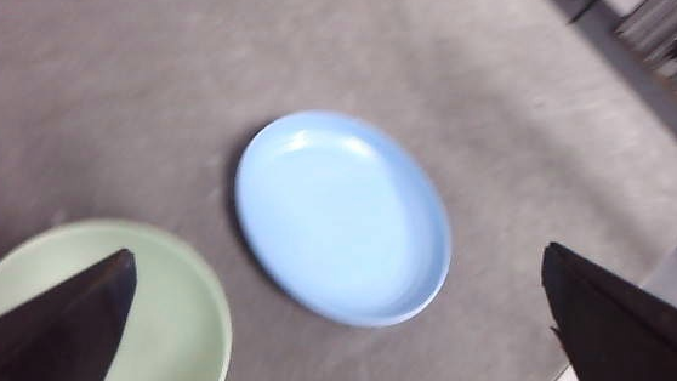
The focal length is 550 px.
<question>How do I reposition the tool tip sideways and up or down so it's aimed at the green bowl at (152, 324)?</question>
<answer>left 12.4 cm; down 17.4 cm</answer>
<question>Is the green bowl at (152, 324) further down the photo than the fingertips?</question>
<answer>yes</answer>
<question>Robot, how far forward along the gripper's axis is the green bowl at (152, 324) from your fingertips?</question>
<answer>18.8 cm</answer>
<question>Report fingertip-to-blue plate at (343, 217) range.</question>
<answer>36.6 cm</answer>
